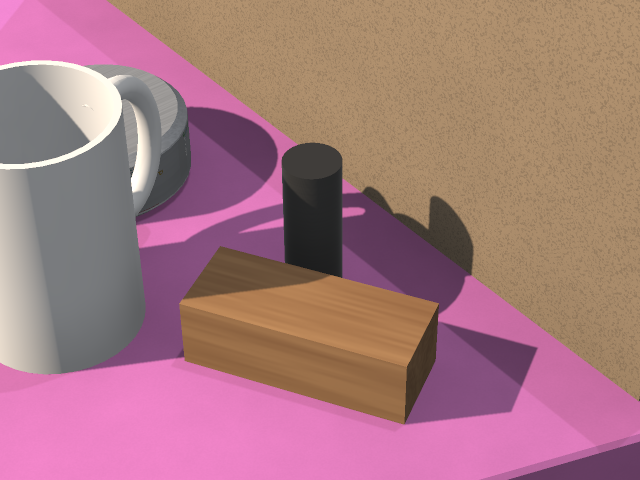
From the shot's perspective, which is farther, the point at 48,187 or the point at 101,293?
the point at 101,293

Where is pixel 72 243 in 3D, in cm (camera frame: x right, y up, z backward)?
(-9.2, -0.1, -53.7)

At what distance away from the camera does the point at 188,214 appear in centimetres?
65.3

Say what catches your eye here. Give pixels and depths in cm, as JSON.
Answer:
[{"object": "block", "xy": [310, 333], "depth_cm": 54.8}]

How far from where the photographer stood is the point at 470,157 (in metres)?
0.584

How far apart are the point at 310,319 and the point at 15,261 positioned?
113mm

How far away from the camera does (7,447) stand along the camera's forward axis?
0.546m

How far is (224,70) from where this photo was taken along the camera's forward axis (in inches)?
28.39

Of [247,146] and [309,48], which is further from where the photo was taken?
[247,146]

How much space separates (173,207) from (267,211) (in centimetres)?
4.3

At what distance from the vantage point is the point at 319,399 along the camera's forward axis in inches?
22.19

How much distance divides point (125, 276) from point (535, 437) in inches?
6.71

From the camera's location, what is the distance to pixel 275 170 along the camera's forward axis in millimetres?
677

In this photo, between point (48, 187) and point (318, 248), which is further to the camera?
point (318, 248)

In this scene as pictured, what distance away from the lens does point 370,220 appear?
64.8 centimetres

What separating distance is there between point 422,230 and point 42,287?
0.176 metres

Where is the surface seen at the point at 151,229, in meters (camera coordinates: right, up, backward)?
(-0.075, 0.005, -0.645)

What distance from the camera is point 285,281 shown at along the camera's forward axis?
57.0 cm
